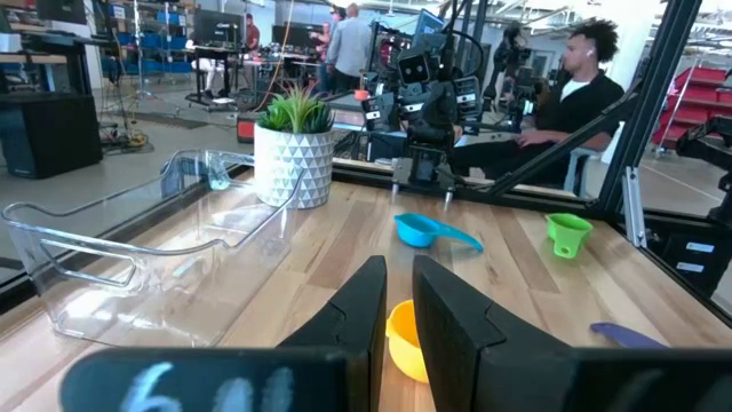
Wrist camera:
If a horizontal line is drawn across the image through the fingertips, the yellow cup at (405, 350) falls below it.
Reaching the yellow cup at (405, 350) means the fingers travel 0.019 m right, 0.150 m down and 0.142 m forward.
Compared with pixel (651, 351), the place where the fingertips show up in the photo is higher.
